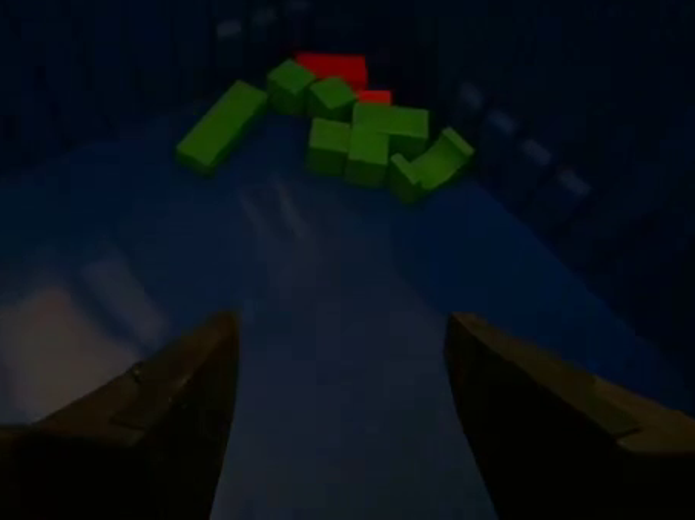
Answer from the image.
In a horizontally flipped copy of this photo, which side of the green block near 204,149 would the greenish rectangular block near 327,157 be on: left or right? Left.
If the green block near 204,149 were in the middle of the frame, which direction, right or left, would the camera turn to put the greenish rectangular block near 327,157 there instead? Right.
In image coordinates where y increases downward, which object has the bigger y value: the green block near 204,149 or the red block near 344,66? The green block.
